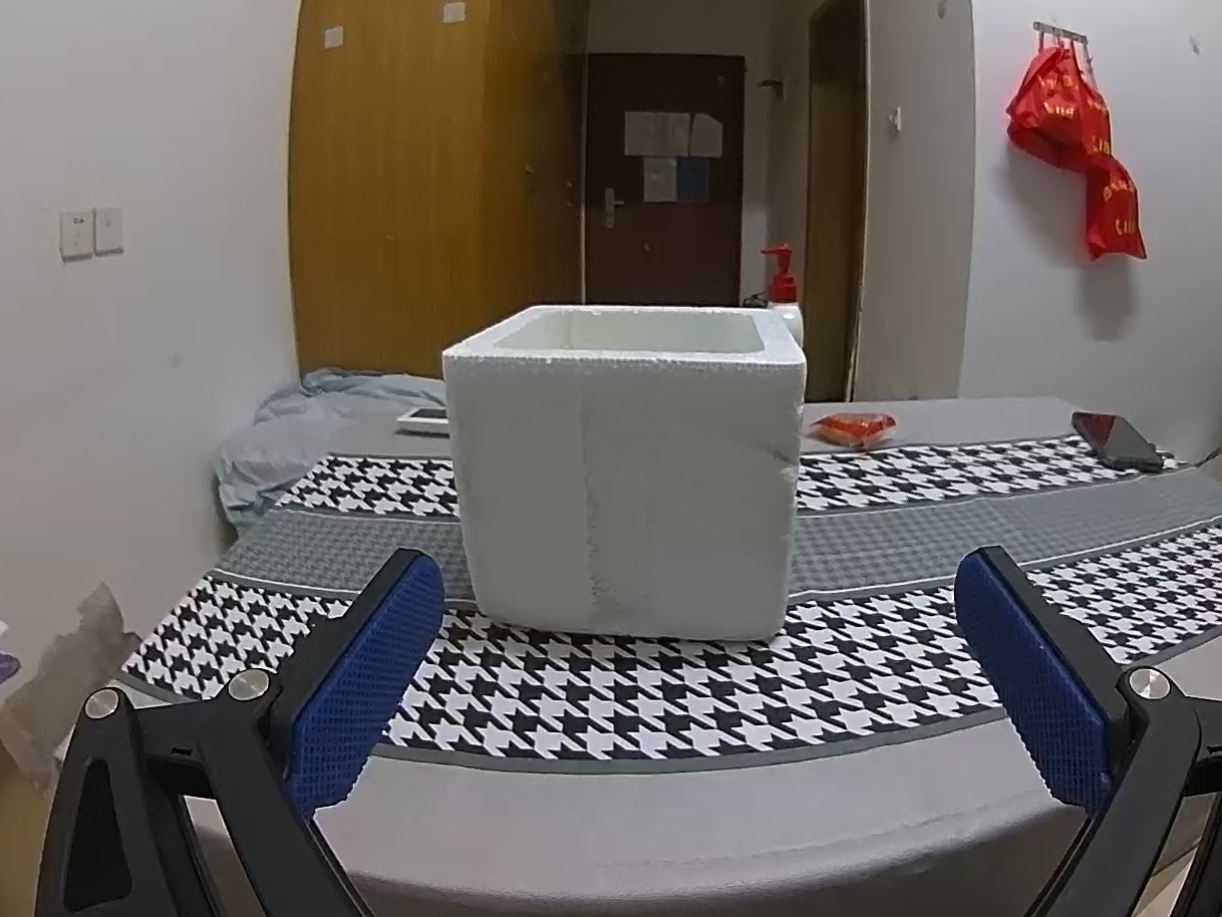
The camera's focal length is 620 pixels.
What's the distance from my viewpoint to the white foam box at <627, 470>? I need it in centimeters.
29.7 centimeters.
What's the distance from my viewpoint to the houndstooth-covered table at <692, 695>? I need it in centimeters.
28.3 centimeters.
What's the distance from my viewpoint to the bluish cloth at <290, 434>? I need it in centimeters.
121.4 centimeters.
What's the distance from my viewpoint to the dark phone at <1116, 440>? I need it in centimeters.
58.7 centimeters.
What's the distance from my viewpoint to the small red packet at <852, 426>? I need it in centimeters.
62.2 centimeters.
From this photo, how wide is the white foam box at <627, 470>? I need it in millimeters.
175 millimeters.
